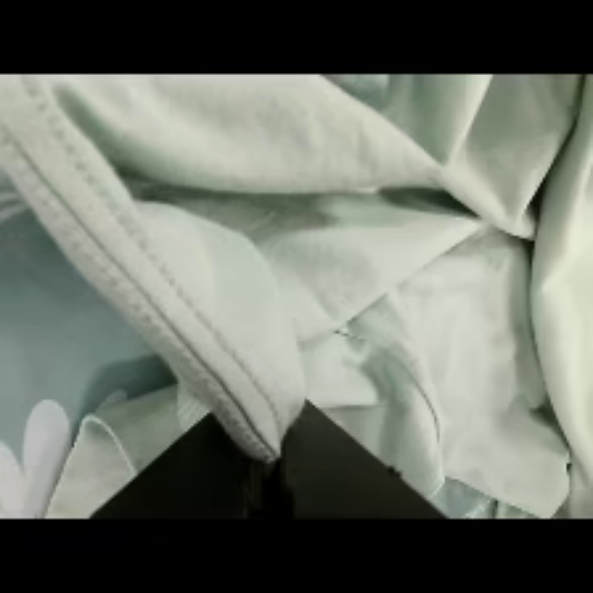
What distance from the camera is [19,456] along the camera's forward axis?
6.91 inches

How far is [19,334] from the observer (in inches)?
6.48

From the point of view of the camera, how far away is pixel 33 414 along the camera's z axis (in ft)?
0.571

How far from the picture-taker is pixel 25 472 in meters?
0.178

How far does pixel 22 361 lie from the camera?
167 millimetres

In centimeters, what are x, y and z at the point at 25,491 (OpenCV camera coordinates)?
(-7.1, 5.2, 17.9)

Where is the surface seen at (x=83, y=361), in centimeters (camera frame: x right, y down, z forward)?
(-5.4, 1.5, 17.8)

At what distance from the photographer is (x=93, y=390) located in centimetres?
18.2

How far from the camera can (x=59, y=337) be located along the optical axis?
17.1 cm

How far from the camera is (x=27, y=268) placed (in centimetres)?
16.1

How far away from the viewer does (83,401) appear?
0.596ft
